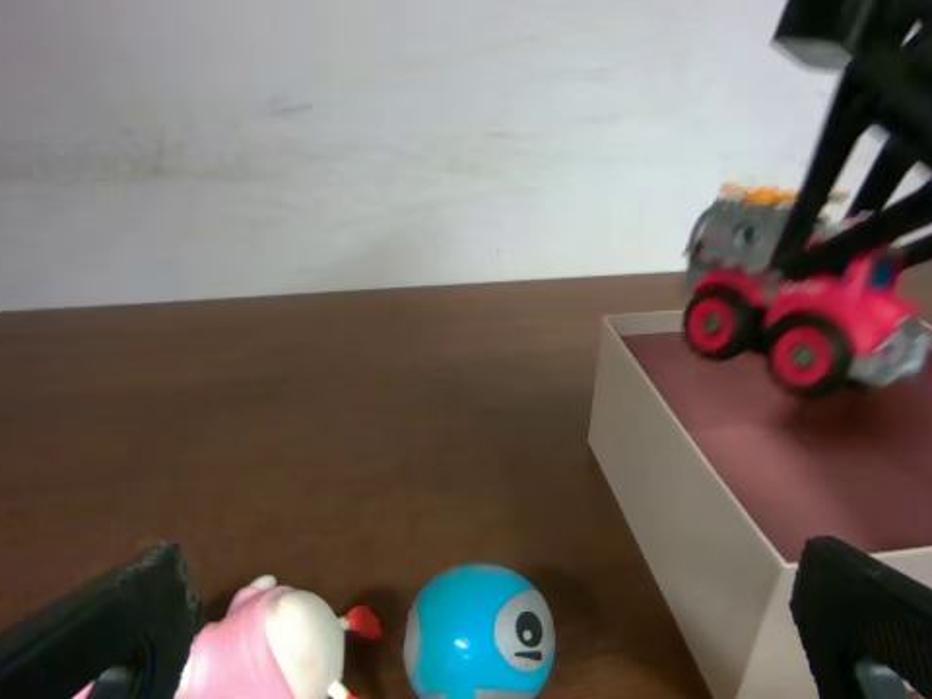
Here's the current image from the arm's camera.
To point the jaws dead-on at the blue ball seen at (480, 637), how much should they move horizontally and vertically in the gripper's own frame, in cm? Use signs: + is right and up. (-1, -12)
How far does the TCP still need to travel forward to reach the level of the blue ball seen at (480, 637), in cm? 9
